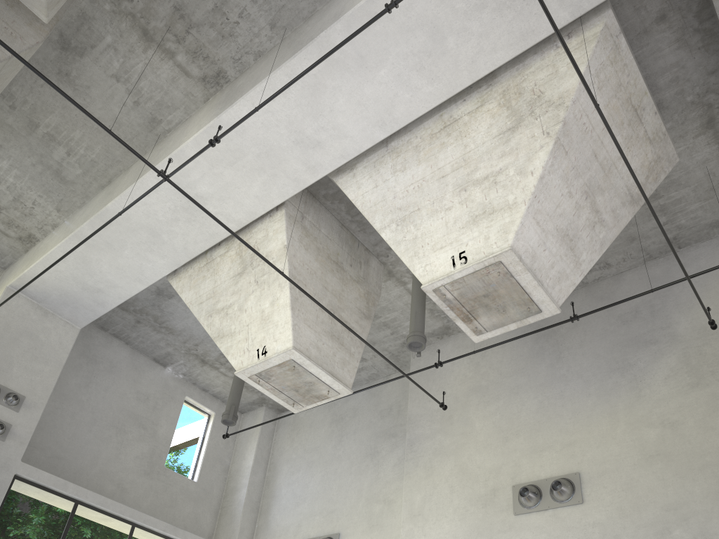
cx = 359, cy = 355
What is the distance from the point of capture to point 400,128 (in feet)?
24.2

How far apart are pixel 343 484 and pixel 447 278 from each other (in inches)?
260

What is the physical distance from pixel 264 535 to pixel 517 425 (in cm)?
611

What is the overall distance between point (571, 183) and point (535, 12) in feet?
5.63

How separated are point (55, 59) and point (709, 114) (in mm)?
8281

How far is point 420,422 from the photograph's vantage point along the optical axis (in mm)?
11100

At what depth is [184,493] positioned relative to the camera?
42.6 ft

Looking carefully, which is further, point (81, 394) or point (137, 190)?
point (81, 394)

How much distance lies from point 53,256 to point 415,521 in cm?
720

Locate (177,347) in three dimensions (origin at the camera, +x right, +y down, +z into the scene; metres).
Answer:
(-3.82, -0.17, 12.92)

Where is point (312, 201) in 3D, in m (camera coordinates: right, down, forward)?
(-0.70, -2.29, 9.22)

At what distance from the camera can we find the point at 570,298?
10354 millimetres

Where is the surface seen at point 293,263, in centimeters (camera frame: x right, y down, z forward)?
(-90, -124, 835)

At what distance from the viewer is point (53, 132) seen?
8819mm

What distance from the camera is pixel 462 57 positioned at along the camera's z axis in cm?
661

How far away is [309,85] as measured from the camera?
704 centimetres

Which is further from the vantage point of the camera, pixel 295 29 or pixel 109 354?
pixel 109 354

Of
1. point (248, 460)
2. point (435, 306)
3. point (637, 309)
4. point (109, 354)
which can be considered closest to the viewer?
point (637, 309)

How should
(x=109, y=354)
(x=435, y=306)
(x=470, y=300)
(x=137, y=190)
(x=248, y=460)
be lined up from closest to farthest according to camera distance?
(x=470, y=300)
(x=137, y=190)
(x=435, y=306)
(x=109, y=354)
(x=248, y=460)

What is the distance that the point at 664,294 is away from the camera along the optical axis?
9.25 metres

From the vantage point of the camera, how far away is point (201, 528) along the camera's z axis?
13053 millimetres

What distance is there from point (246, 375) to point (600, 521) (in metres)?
5.08

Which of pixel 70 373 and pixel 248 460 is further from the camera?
pixel 248 460
